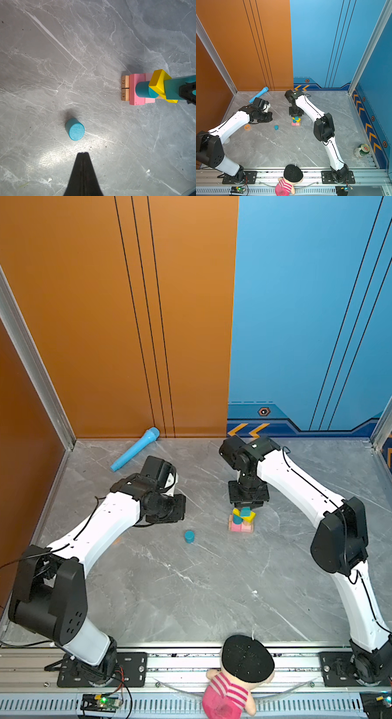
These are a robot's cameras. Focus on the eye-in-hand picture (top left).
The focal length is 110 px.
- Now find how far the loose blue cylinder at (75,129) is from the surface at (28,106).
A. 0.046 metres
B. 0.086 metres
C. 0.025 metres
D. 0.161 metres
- B.
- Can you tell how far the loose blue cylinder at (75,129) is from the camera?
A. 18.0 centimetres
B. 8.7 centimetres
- A.
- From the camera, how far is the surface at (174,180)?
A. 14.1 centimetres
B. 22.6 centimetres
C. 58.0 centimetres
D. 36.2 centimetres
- D.
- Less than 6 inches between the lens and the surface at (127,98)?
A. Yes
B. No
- B.
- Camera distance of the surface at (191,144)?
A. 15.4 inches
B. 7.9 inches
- A.
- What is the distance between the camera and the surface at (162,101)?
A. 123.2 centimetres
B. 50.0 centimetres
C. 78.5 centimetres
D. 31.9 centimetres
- D.
